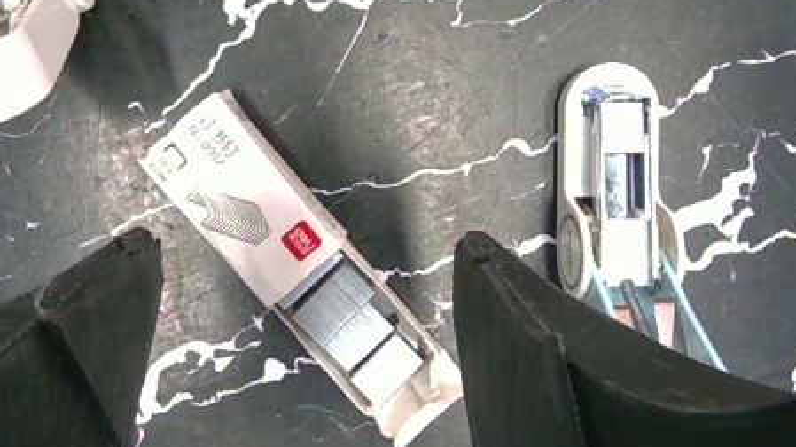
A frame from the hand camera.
Question: For my lab report, what is the width of the small white staple box @ (227, 181)? Use centimeters. Number only.
Answer: 3

Question: Can u tell how long the small white staple box @ (227, 181) is
Use centimeters. Number only.
Answer: 11

Question: what is distance of the small white staple box @ (227, 181) to the camera
Use centimeters. Number only.
Answer: 21

